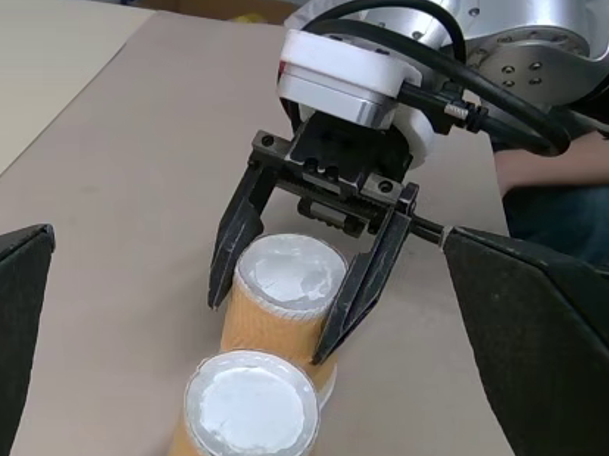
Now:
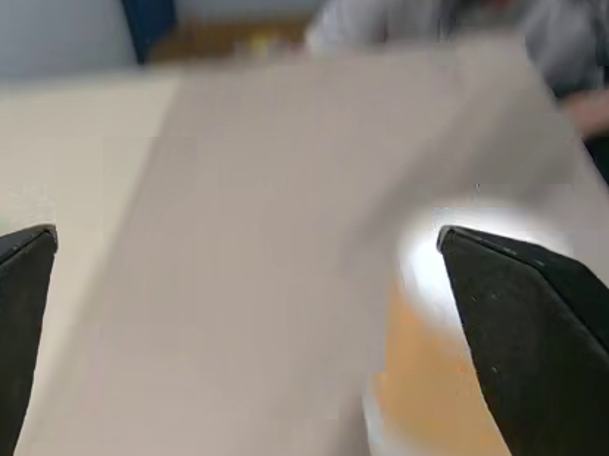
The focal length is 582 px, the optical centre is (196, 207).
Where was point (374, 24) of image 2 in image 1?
hidden
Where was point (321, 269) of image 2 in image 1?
hidden
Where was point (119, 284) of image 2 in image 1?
[21, 192]
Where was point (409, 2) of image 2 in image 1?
hidden
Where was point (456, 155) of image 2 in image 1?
hidden
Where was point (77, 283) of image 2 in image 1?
out of view
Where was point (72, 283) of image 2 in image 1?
out of view
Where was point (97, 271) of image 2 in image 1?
[4, 174]
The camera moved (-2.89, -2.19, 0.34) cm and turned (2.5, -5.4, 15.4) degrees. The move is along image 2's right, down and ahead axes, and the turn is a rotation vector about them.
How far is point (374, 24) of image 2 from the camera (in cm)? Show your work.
Same point in image 1: hidden, so can't triangulate
Depth: about 101.9 cm
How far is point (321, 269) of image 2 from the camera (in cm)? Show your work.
Same point in image 1: hidden, so can't triangulate
Depth: about 41.5 cm
